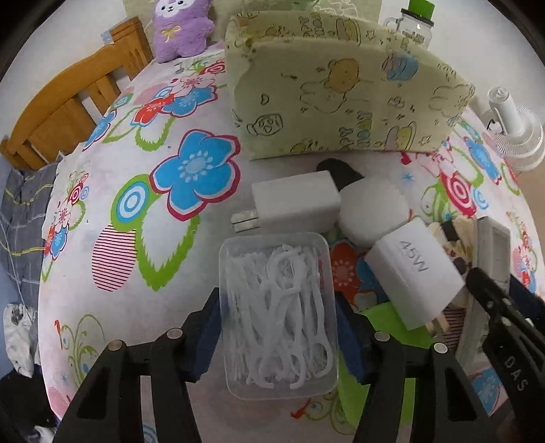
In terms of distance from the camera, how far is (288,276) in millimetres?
105

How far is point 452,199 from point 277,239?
178mm

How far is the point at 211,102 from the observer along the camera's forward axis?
21.4 centimetres

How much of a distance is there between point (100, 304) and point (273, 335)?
14.4 cm

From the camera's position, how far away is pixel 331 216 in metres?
0.119

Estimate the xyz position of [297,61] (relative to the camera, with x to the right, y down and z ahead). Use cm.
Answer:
(1.2, -8.4, 8.8)

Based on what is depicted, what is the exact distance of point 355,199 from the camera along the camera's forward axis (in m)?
0.132

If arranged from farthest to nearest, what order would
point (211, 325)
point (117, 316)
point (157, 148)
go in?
point (157, 148) > point (117, 316) > point (211, 325)

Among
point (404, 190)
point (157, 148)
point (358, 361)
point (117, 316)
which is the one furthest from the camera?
point (157, 148)

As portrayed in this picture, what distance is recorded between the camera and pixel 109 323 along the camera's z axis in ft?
0.377

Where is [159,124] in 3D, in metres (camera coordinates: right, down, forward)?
(-0.132, -0.116, 0.205)

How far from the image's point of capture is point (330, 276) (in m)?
0.104

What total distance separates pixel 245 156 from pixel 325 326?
5.43 inches

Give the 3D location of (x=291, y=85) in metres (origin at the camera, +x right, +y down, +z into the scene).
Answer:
(0.010, -0.078, 0.104)

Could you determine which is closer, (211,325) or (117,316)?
(211,325)

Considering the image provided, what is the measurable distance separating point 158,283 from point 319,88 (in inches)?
6.42

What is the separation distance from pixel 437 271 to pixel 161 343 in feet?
0.467

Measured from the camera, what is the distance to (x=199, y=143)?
0.599ft

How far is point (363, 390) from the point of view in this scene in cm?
8.9

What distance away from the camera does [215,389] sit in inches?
3.88

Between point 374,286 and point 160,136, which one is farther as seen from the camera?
point 160,136

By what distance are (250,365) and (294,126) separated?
14.7cm
